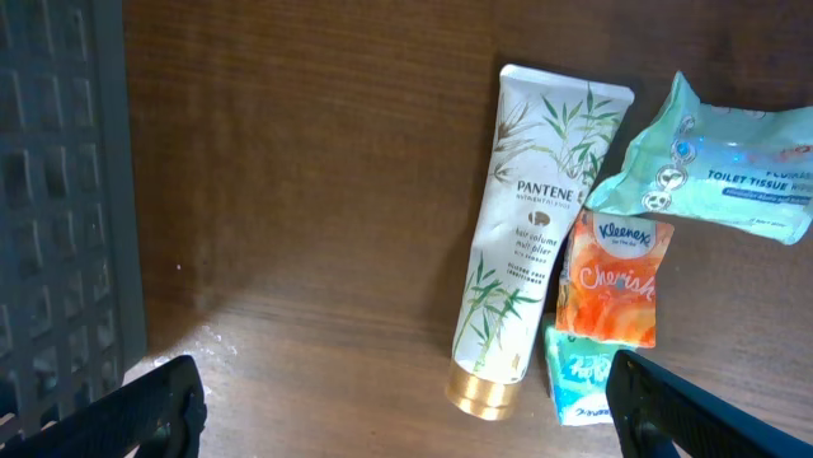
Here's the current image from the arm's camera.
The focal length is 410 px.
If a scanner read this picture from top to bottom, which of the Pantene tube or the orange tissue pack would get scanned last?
the orange tissue pack
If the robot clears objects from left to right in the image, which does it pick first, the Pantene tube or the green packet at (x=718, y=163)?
the Pantene tube
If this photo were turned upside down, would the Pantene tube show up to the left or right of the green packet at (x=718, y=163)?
right
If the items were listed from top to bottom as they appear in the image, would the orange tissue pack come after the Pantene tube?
yes
